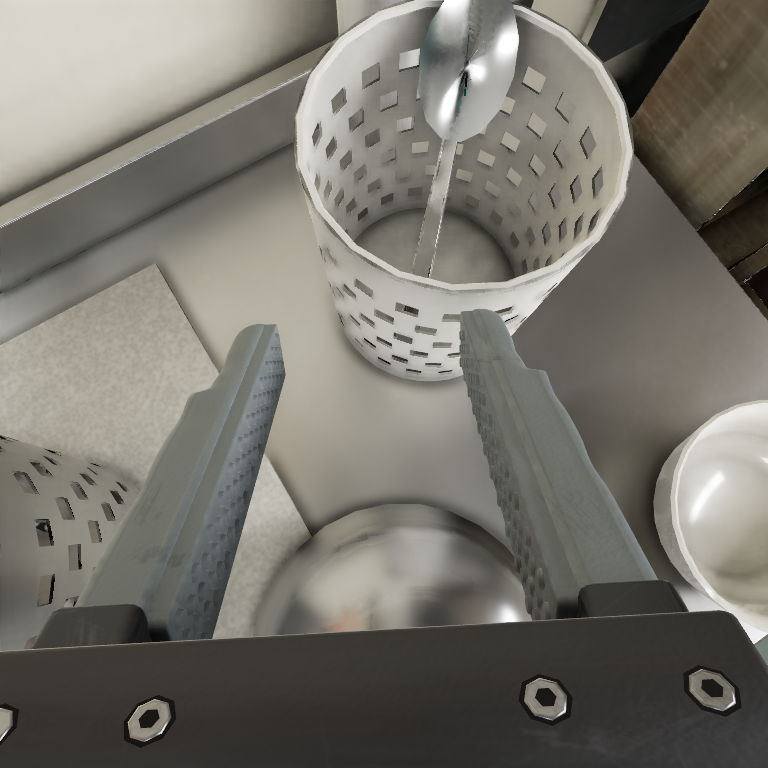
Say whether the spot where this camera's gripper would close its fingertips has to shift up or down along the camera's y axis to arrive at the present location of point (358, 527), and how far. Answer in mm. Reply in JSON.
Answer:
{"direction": "down", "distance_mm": 77}

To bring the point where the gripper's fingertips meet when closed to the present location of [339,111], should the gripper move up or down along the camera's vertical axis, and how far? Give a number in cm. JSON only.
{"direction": "up", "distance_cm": 9.3}

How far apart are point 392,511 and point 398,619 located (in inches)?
2.38

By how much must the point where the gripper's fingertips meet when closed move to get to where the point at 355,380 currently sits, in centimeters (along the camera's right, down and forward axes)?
(-1.1, 1.0, 14.0)

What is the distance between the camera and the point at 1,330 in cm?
31.0

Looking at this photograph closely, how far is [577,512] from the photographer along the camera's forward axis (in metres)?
0.089

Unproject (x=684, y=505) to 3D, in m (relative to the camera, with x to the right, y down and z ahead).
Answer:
(0.149, 0.060, 0.290)

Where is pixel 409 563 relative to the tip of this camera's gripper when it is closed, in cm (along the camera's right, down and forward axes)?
(1.4, 8.5, 7.1)

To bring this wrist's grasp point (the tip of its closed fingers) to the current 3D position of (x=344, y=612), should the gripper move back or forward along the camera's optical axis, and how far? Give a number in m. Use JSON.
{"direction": "forward", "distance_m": 0.060}

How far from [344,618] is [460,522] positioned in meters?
0.077

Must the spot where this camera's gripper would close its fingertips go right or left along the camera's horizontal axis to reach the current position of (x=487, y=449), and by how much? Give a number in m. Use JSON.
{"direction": "right", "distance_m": 0.026}

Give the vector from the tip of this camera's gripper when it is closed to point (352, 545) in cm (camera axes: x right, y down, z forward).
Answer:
(-1.0, 8.1, 8.2)

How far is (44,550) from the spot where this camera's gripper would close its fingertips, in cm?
11.6

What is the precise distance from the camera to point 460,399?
306mm

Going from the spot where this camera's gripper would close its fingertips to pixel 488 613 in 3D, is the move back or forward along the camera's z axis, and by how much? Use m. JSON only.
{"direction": "forward", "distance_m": 0.063}

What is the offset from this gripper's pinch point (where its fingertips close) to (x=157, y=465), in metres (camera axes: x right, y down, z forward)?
(-0.038, 0.027, -0.060)

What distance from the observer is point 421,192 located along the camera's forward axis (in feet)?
1.094

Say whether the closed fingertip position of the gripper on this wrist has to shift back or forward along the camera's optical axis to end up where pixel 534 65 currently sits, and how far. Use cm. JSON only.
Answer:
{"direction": "forward", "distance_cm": 5.0}

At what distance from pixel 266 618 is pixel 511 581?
10.9 cm

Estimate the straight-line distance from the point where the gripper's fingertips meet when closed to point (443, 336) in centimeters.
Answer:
6.2
